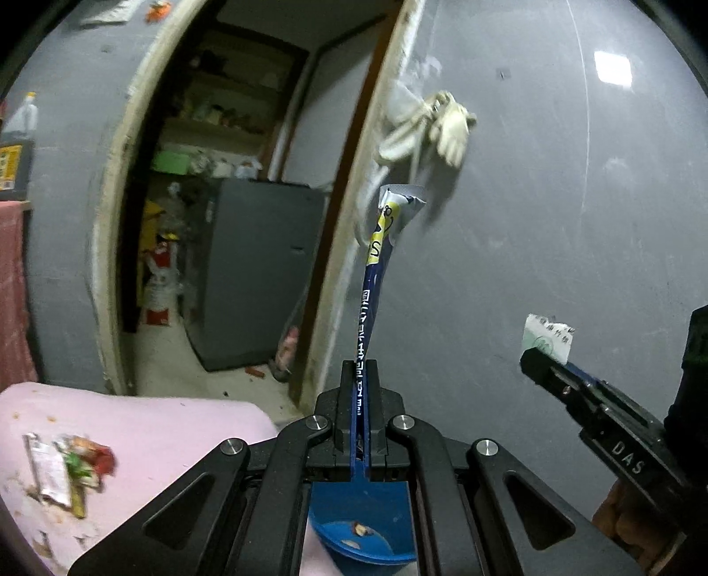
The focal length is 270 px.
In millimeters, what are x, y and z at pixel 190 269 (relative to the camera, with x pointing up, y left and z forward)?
(141, 806, 1148)

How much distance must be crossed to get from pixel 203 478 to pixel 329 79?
1.843 m

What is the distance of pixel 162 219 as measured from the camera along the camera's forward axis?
121.9 centimetres

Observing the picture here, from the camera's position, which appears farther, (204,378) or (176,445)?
(204,378)

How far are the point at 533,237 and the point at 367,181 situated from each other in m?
0.516

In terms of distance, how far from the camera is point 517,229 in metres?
0.559

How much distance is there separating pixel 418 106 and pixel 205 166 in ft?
4.515

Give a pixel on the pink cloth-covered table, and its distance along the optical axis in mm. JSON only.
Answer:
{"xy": [146, 426], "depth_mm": 225}

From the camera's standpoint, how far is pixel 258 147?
1.643 metres

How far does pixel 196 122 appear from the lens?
49.97 inches

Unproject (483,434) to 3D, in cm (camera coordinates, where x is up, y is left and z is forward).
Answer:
(-36.3, -34.3, 60.1)

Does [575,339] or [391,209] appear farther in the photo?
[575,339]

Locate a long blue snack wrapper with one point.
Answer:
(376, 266)

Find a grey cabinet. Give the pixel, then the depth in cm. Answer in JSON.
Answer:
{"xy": [261, 270], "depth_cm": 107.7}

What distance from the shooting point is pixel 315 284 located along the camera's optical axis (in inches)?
37.08

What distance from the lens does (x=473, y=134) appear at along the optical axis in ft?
2.046

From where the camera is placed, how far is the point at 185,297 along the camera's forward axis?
1.267 m

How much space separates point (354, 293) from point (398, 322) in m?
0.184

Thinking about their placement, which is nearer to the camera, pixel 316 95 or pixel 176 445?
pixel 176 445

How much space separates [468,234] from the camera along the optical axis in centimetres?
66.6
